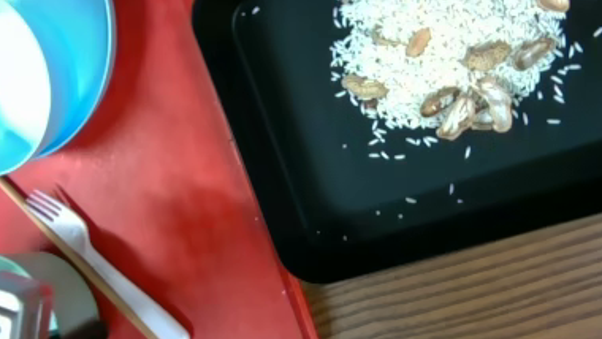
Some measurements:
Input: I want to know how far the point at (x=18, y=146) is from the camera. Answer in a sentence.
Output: In this image, the depth of the point at (x=18, y=146) is roughly 36.4 centimeters.
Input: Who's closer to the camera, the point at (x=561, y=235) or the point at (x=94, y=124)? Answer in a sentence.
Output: The point at (x=561, y=235) and the point at (x=94, y=124) differ in depth, and the closer of them is the point at (x=561, y=235).
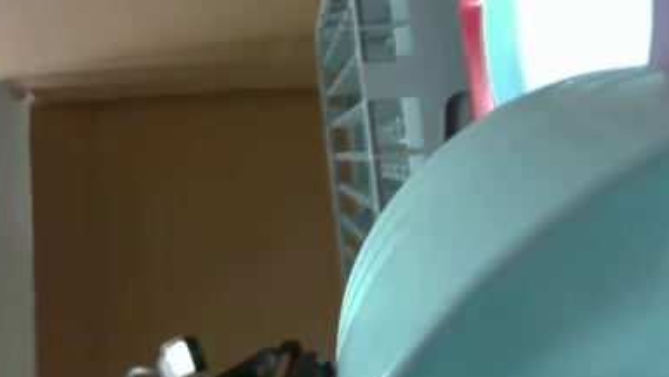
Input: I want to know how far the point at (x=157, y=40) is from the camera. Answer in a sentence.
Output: In this image, the depth of the point at (x=157, y=40) is roughly 102.4 centimeters.
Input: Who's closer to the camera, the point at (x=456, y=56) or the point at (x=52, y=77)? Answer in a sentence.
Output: The point at (x=456, y=56) and the point at (x=52, y=77) differ in depth, and the closer of them is the point at (x=456, y=56).
